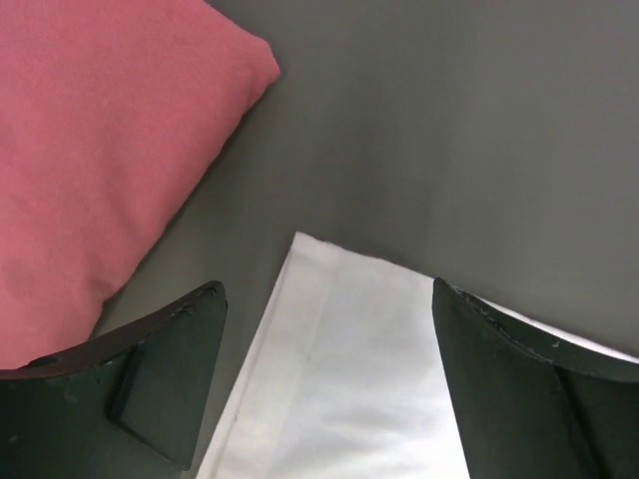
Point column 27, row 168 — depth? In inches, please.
Somewhere near 5.5 in.
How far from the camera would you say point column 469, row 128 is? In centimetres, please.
Estimated at 17.2 cm.
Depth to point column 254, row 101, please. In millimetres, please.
About 166 mm.
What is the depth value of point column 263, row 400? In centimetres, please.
Estimated at 17.1 cm.
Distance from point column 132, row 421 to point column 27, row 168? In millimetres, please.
Best guess: 110 mm.
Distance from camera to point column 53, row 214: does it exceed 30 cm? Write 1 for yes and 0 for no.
0
